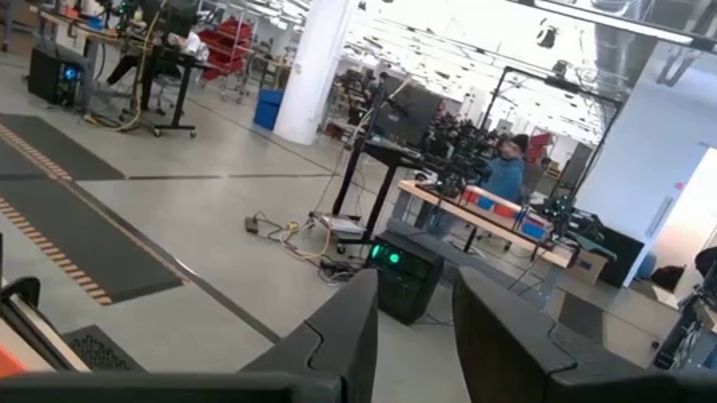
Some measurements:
depth at the surface at (459, 15) (m): 5.3
depth at the surface at (463, 55) (m): 5.4
depth at the surface at (649, 215) (m): 4.8
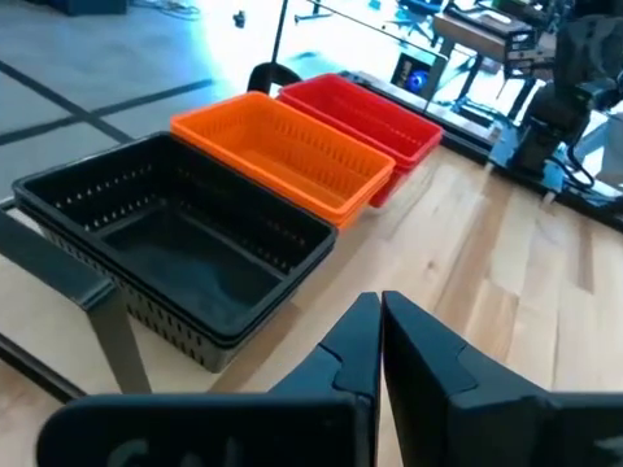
depth at the surface at (386, 274) (m): 0.4
depth at the surface at (48, 140) (m): 1.9
depth at the surface at (386, 297) (m): 0.1
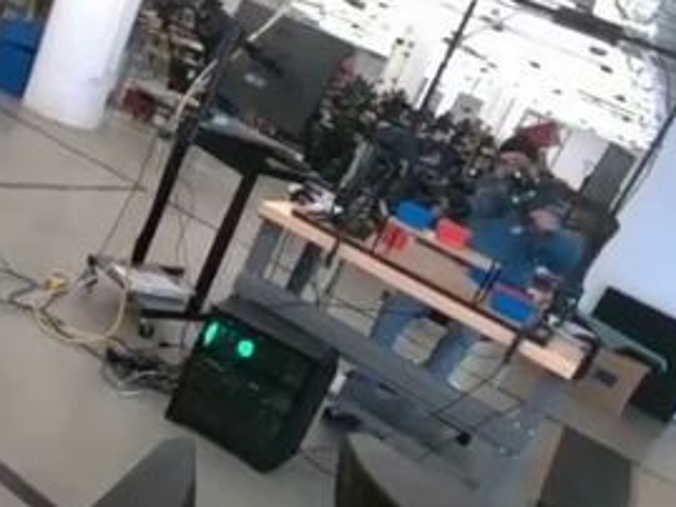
depth at the surface at (428, 382) (m): 3.4
depth at the surface at (126, 161) (m): 6.0
depth at the surface at (255, 405) (m): 3.1
